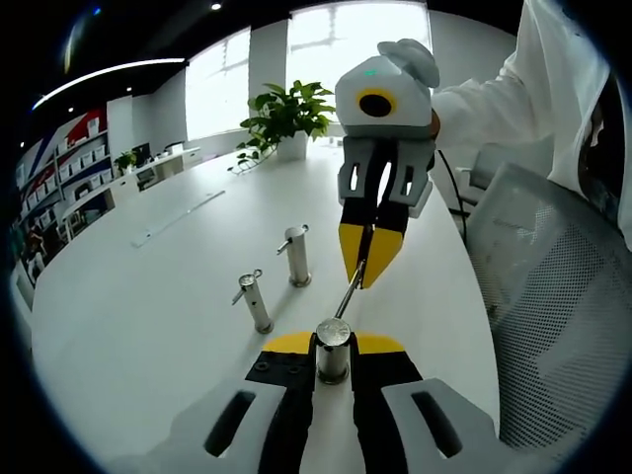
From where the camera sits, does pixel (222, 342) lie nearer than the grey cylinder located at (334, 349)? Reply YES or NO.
NO

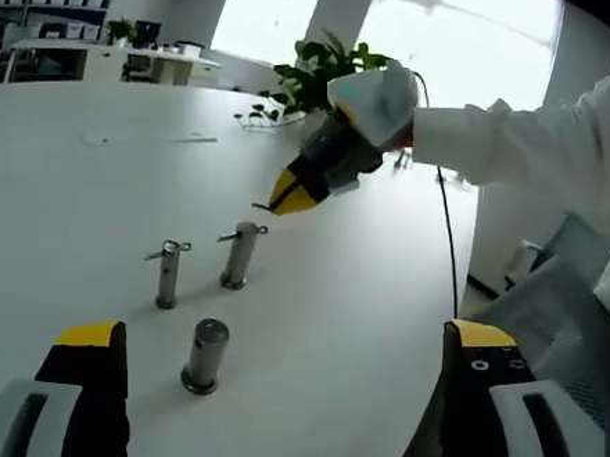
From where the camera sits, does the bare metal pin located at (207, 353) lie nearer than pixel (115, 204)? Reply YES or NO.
YES

